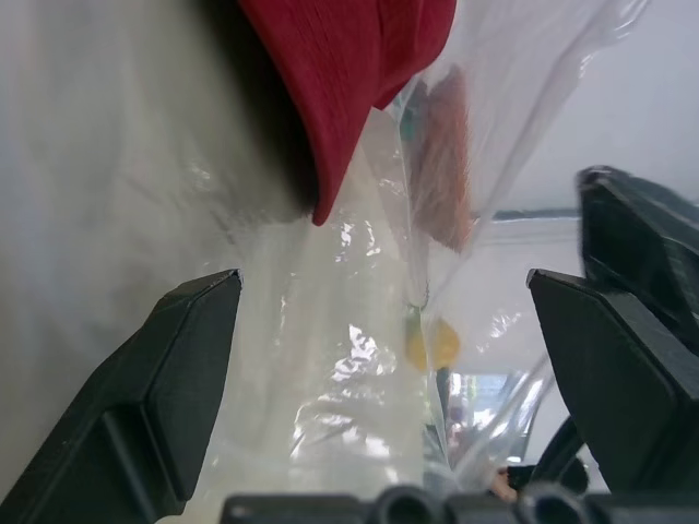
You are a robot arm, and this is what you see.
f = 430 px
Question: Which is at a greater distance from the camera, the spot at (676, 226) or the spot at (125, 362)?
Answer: The spot at (676, 226)

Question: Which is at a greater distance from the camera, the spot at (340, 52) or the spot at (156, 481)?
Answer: The spot at (340, 52)

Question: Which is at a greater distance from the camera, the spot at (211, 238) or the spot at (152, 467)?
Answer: The spot at (211, 238)

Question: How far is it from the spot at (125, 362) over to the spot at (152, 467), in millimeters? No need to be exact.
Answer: Approximately 17 mm

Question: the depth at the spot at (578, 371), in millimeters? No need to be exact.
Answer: Approximately 83 mm

